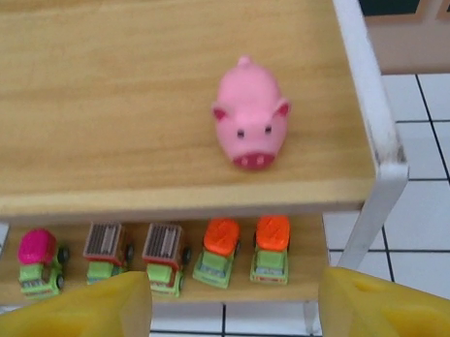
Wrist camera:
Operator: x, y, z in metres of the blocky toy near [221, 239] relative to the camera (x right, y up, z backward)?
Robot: (-0.002, -0.070, -0.296)
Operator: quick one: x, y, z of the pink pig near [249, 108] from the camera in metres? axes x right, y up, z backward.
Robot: (0.010, 0.016, -0.155)
